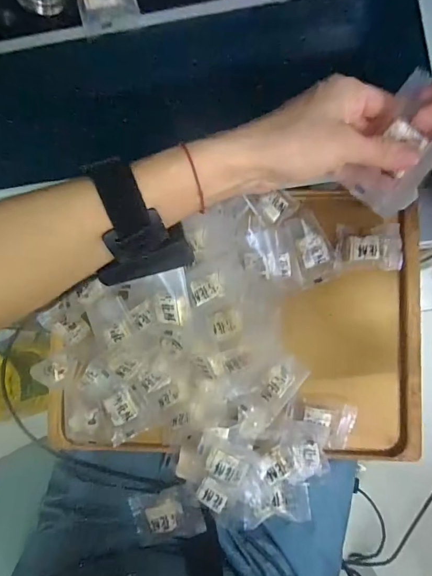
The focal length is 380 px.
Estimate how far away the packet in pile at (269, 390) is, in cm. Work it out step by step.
Opposite edges: (298, 363), (242, 430)
Physical span ≈ 9.6 cm
Apparent span = sqrt((298 - 242)^2 + (430 - 363)^2) = 87 px
Distance from the camera = focal length * physical span / apparent span = 380 * 9.6 / 87 = 41.9 cm
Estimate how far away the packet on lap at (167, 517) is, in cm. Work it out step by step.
Opposite edges: (134, 523), (201, 507)
Physical span ≈ 7.3 cm
Apparent span = sqrt((201 - 134)^2 + (523 - 507)^2) = 69 px
Distance from the camera = focal length * physical span / apparent span = 380 * 7.3 / 69 = 40.2 cm
